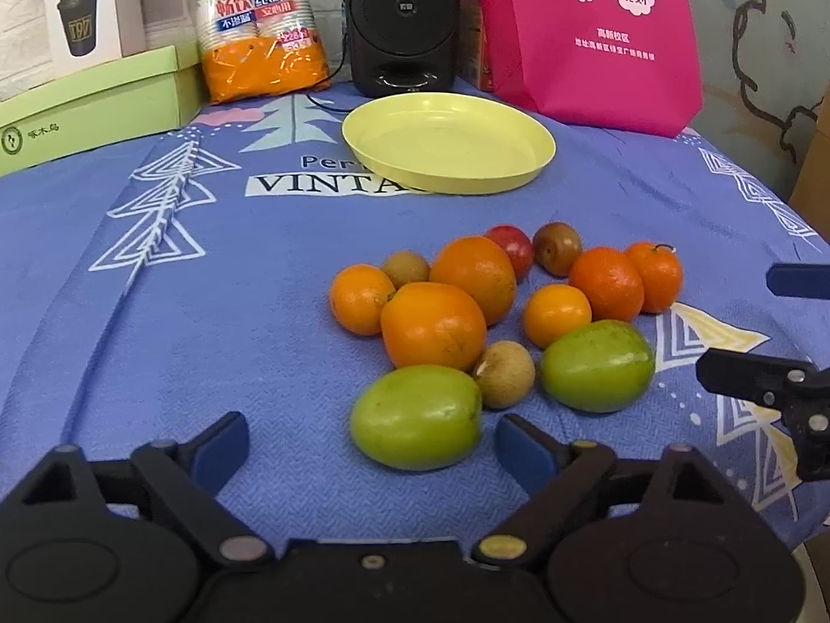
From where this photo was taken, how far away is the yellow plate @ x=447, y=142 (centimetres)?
I'd estimate 36.5 cm.
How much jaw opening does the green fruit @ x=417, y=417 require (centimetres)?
Something like 4.3 cm.
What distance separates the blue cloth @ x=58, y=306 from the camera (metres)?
Around 0.200 m.
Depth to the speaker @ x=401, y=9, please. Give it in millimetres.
I'd estimate 416 mm.
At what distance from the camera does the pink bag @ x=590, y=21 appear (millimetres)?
394 mm.
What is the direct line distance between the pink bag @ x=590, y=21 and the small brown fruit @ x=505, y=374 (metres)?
They're about 0.490 m apart.
